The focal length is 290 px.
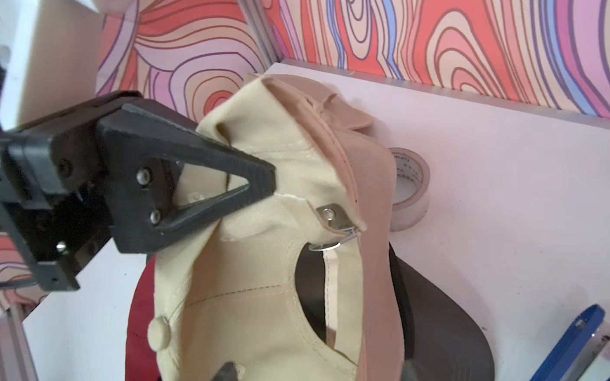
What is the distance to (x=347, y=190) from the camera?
14.8 centimetres

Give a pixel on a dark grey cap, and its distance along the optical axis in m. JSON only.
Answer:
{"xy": [446, 326], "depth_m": 0.264}

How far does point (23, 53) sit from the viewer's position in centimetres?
12.5

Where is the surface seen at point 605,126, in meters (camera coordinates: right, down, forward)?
(0.394, -0.078, 0.363)

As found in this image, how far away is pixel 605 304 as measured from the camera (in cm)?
25.8

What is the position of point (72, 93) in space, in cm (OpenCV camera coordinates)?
(-11.0, -4.3, 14.9)

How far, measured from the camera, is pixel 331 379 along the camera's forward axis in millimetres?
174

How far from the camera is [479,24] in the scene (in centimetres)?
42.1

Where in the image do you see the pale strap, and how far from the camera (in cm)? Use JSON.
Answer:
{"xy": [330, 294], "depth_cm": 18.0}

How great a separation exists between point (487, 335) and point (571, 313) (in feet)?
0.265

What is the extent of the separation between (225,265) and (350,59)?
0.557 meters

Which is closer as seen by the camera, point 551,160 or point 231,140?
point 231,140

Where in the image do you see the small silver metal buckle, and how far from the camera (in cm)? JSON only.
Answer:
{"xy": [334, 219], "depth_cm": 15.7}

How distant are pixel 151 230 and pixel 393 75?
0.546 meters

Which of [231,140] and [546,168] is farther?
[546,168]

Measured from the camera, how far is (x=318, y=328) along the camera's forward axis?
0.658 ft

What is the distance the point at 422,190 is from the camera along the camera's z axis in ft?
1.153

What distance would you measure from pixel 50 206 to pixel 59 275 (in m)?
0.033

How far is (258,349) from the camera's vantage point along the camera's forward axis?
0.187m

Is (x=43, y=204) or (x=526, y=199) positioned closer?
(x=43, y=204)
